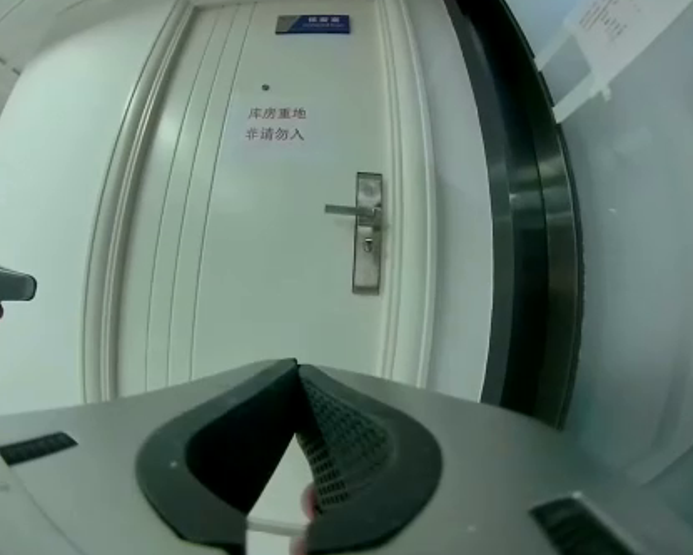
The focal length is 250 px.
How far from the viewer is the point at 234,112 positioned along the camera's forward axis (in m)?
0.658

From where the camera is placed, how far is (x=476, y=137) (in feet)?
2.315

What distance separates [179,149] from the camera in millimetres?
639

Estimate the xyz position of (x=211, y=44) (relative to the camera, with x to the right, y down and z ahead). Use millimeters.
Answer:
(-513, -919, 648)

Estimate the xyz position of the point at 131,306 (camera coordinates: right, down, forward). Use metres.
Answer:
(-0.657, 0.115, 0.618)

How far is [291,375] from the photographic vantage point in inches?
3.91

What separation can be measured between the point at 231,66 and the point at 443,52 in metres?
0.803

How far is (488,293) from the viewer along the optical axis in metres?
0.694

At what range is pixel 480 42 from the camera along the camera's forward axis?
0.650 m

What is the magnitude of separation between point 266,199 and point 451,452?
2.334 ft

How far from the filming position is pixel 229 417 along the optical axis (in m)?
0.067

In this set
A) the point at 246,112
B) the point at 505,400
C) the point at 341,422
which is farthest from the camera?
the point at 246,112

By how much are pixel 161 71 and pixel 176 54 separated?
0.376ft

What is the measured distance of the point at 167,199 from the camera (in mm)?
634

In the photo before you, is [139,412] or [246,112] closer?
[139,412]

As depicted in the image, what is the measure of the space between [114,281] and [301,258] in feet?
1.969

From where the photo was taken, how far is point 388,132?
0.696 meters

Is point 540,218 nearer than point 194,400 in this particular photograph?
No

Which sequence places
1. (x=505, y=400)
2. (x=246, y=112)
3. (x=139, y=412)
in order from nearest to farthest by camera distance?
(x=139, y=412) < (x=505, y=400) < (x=246, y=112)

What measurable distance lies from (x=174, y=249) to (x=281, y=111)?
0.554 metres

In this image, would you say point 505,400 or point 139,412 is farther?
point 505,400

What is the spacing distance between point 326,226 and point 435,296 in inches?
13.47

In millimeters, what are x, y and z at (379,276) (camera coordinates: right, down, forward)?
(90, -2, 686)
